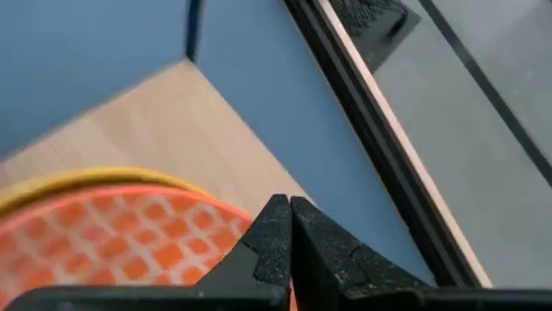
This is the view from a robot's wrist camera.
- pixel x=61, y=84 depth estimate: 259 mm
- distance camera to pixel x=21, y=102: 245 mm
- camera depth of pixel x=380, y=302: 46 mm
- Euclidean pixel x=236, y=86–pixel x=487, y=1: 2038 mm
- farther item, pixel x=28, y=236 vs pixel x=246, y=69: Pixel x=246, y=69
- pixel x=236, y=86 camera distance: 301 mm
